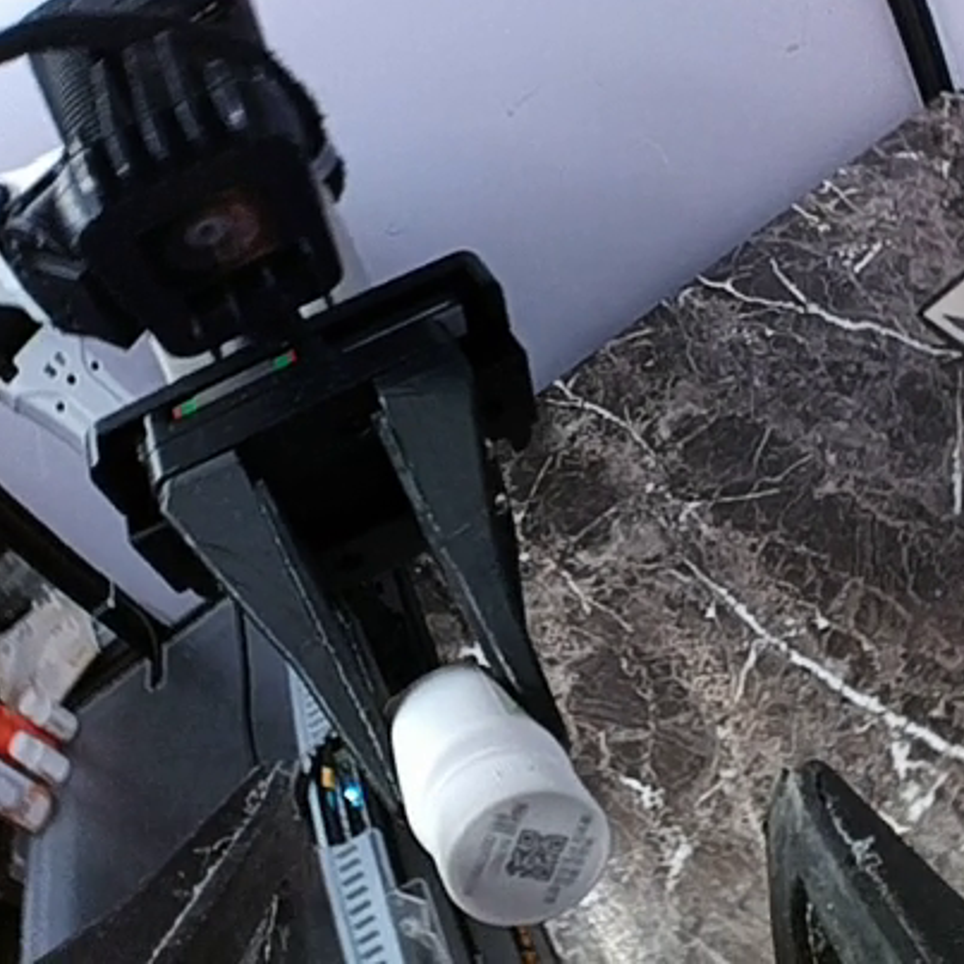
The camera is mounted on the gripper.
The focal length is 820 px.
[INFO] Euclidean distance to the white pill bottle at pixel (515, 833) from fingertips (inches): 0.6
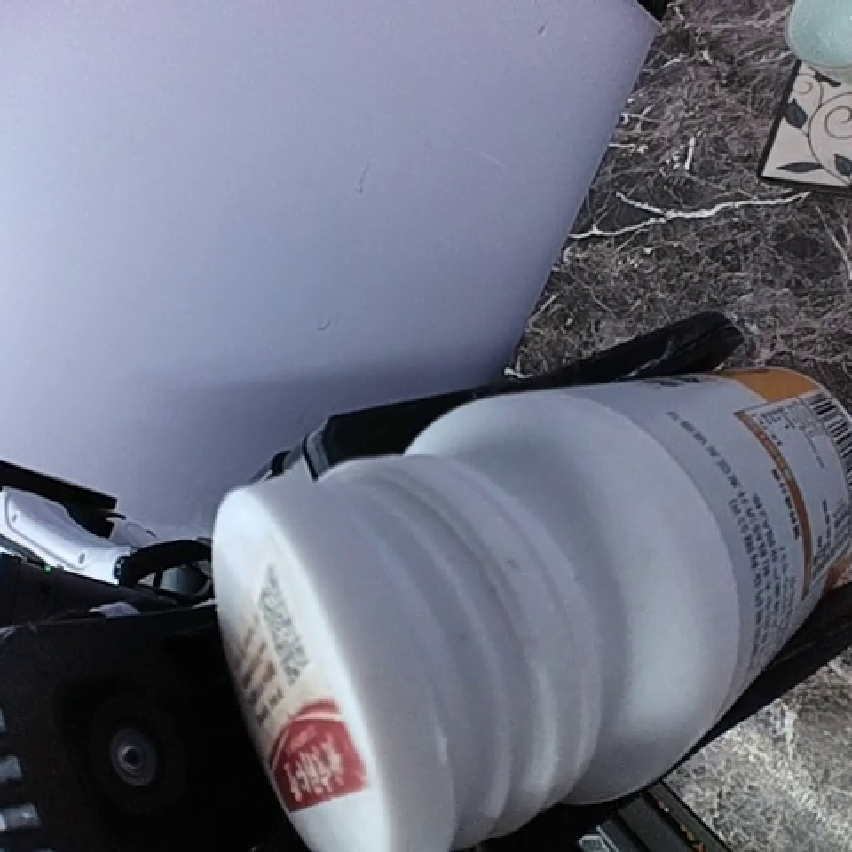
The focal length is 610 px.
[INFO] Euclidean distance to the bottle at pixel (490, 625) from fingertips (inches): 2.4
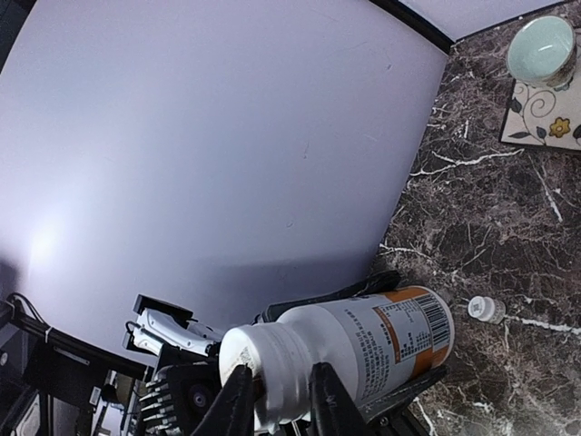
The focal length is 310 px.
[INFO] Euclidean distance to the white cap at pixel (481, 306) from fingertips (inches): 12.1
